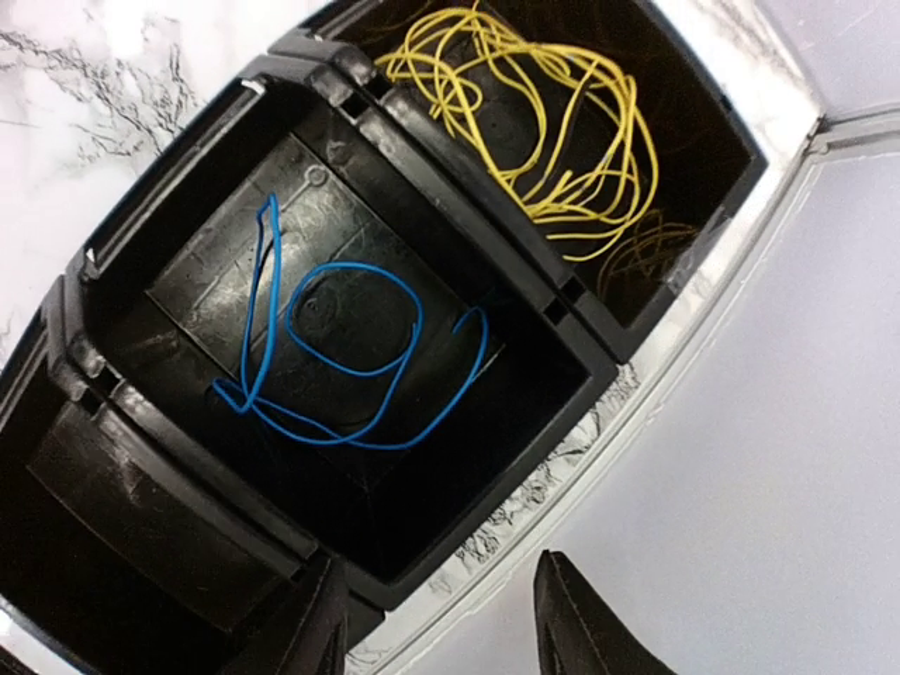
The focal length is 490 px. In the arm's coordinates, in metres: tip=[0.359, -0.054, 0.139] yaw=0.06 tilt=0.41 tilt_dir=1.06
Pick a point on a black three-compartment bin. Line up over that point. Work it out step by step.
Black three-compartment bin: at (214, 509)
Going straight down, the gripper lands at: (374, 417)
Offset right in the image ≈ -0.060 m
Offset up in the image ≈ -0.007 m
Image right, in the arm's axes = (cos(yaw), sin(yaw)) = (cos(0.06), sin(0.06)) = (0.998, 0.060)
Image up, in the arm's axes = (-sin(yaw), cos(yaw)) = (-0.060, 0.998)
Move = offset right · image right + offset up · image up = -0.060 · (0.998, 0.060) + (-0.007) · (-0.060, 0.998) = (-0.059, -0.011) m
Goal = tip + move = (0.359, -0.054) + (-0.059, -0.011) = (0.300, -0.065) m
Distance to move = √((-0.059)² + (-0.011)²) = 0.060 m
Lined up before moving (within 0.02 m)? 0.060 ≥ 0.02, so no
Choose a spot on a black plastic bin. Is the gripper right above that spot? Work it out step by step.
Black plastic bin: at (710, 158)
Going straight down, the gripper lands at: (374, 417)
Offset right in the image ≈ 0.140 m
Offset up in the image ≈ 0.117 m
Image right, in the arm's axes = (cos(yaw), sin(yaw)) = (cos(0.06), sin(0.06)) = (0.998, 0.060)
Image up, in the arm's axes = (-sin(yaw), cos(yaw)) = (-0.060, 0.998)
Move = offset right · image right + offset up · image up = 0.140 · (0.998, 0.060) + 0.117 · (-0.060, 0.998) = (0.133, 0.125) m
Goal = tip + move = (0.359, -0.054) + (0.133, 0.125) = (0.492, 0.071) m
Distance to move = √(0.133² + 0.125²) = 0.183 m
Lined up (within 0.02 m)? 0.183 ≥ 0.02, so no
